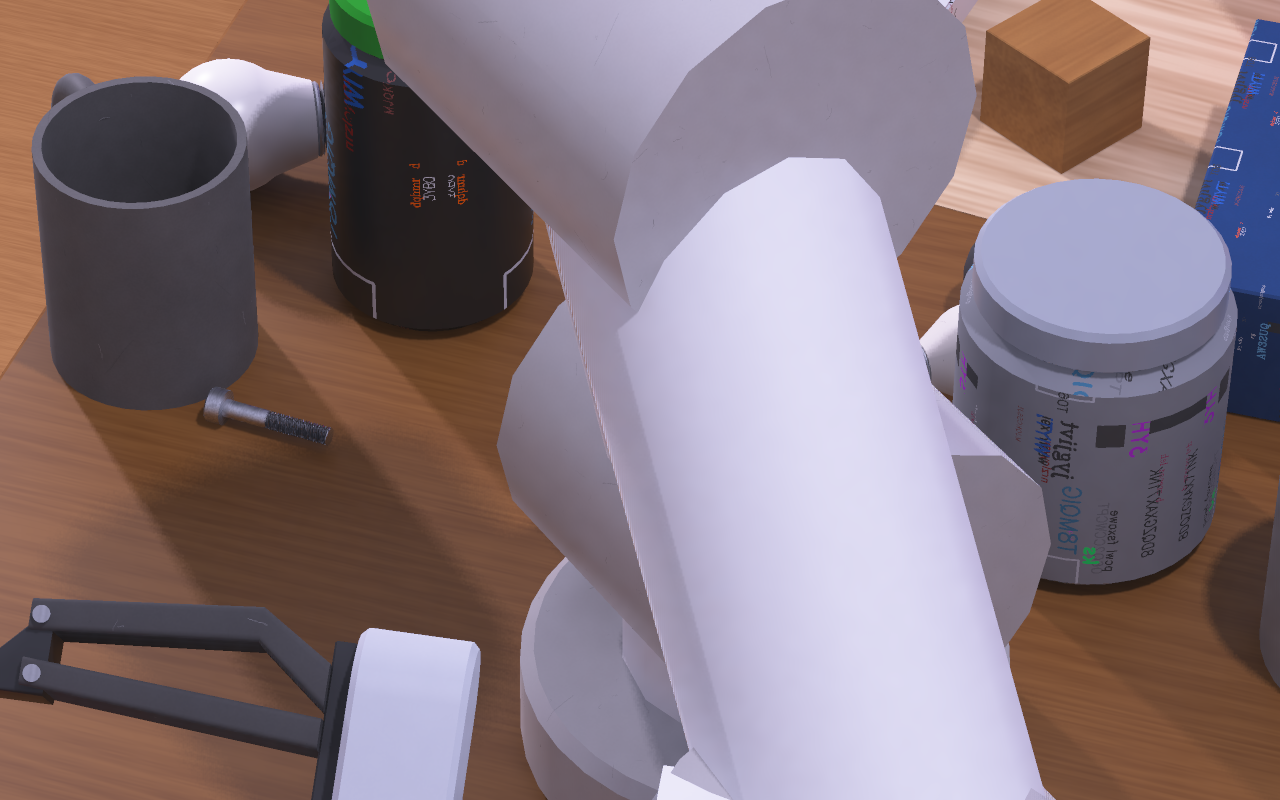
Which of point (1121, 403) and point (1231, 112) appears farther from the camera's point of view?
point (1231, 112)

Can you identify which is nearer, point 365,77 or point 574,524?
point 574,524

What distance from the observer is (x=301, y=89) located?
5.177 ft

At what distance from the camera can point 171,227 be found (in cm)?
146.6

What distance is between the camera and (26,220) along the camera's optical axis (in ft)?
9.098

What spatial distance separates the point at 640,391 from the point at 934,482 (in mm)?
76

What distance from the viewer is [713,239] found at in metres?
1.170

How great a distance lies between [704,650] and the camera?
46.17 inches

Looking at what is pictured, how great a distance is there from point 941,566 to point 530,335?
1.273 feet

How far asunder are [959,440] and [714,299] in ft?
0.480

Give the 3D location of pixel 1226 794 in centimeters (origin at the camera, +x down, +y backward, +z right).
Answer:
(11.4, -139.0, 17.0)

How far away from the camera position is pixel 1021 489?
131.0cm

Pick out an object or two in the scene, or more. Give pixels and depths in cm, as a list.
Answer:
- bolt (261,417): 149.8 cm
- block (1064,80): 158.1 cm

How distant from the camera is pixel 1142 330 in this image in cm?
139.0

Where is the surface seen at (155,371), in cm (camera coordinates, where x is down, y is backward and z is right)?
(-0.9, -150.2, -15.2)

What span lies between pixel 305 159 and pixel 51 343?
0.115 m

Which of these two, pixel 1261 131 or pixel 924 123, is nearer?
pixel 924 123

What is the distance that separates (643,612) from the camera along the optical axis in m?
1.319
